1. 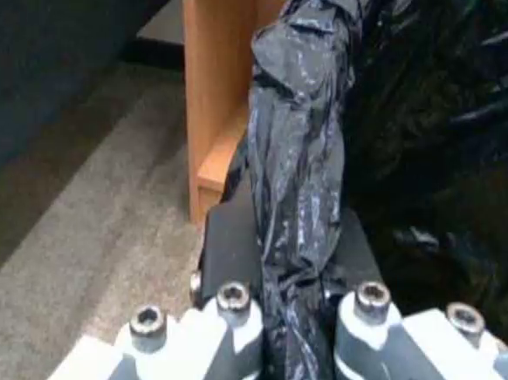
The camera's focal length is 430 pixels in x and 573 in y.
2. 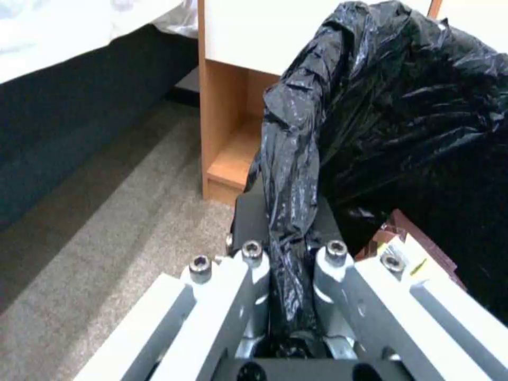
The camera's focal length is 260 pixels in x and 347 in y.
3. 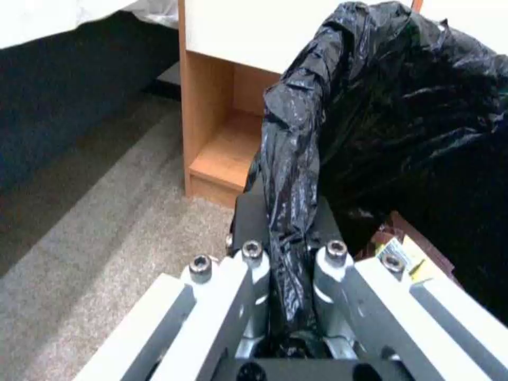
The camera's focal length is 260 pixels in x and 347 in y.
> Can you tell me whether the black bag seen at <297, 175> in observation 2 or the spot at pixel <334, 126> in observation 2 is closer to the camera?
black bag seen at <297, 175> in observation 2
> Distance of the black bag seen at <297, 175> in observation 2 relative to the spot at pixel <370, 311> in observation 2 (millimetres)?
49
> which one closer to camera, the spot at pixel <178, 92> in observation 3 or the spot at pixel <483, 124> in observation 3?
spot at pixel <483, 124> in observation 3
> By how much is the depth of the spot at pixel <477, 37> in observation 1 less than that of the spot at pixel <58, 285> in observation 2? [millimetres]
322
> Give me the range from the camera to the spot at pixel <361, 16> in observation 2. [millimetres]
144
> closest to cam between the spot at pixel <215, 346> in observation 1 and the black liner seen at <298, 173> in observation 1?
spot at pixel <215, 346> in observation 1
